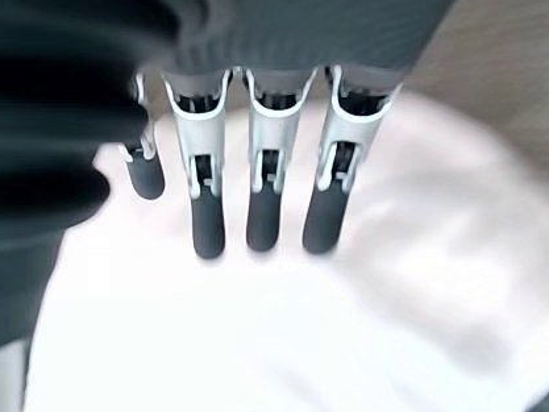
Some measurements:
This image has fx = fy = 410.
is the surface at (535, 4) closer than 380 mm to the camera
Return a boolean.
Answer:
False
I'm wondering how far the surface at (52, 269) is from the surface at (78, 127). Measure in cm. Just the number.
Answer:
3.0
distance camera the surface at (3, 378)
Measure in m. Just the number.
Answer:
0.065
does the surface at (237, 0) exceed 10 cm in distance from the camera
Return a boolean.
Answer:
False
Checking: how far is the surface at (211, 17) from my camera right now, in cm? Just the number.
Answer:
7.1
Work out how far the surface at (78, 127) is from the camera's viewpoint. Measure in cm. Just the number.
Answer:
5.4
